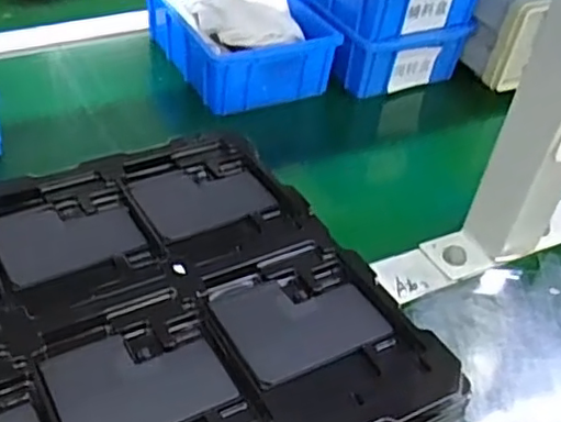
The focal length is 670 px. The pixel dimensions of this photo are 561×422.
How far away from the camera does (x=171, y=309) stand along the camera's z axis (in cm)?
39.3

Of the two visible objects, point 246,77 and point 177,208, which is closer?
point 177,208

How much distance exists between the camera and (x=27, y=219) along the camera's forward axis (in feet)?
1.46

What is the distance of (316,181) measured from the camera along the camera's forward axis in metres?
0.75

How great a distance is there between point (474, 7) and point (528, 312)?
342mm

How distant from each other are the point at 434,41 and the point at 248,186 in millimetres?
304

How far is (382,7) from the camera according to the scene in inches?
24.94

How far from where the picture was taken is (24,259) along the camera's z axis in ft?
1.36

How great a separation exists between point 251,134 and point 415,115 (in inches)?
7.37

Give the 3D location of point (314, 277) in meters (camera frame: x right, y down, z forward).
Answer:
(0.021, 0.042, 0.428)

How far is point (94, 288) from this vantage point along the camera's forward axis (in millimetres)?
400

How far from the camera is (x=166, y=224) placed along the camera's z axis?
45.3cm

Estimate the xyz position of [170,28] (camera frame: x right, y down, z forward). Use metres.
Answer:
(-0.112, -0.185, 0.687)

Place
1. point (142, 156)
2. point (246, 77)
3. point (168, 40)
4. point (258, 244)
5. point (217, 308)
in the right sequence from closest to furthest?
point (217, 308)
point (258, 244)
point (142, 156)
point (246, 77)
point (168, 40)

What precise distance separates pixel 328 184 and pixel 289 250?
1.045 ft

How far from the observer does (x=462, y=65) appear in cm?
73.9

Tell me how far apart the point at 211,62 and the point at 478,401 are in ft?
1.20

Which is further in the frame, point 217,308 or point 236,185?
point 236,185

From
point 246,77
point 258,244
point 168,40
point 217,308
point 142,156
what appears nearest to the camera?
point 217,308

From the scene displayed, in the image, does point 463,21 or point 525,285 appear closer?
point 525,285

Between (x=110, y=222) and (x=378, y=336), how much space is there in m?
0.19

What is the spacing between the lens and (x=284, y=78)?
65.1 cm

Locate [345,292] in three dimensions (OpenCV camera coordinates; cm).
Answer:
(4.0, 5.1, 42.2)
